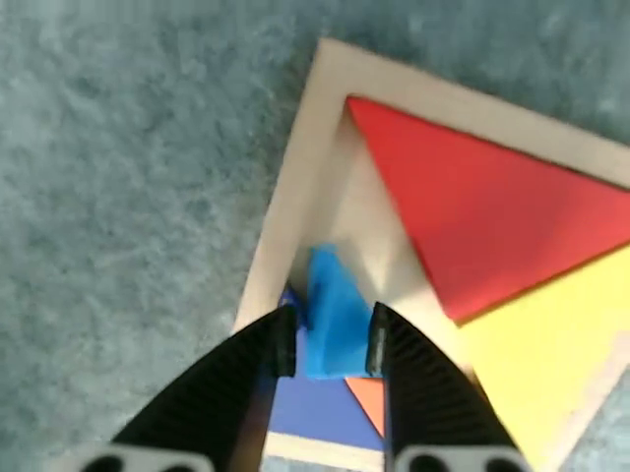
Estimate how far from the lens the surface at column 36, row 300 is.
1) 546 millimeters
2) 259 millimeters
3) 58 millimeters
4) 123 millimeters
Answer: 4)
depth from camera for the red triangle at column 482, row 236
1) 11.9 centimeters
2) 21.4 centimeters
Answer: 1)
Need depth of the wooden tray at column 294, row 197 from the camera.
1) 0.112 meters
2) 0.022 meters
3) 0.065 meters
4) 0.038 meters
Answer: 1)
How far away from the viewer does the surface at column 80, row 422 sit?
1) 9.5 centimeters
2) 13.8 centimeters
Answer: 2)
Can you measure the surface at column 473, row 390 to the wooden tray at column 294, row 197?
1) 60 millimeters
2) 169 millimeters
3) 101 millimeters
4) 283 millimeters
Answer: 1)
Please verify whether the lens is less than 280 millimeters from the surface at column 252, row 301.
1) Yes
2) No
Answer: 1)
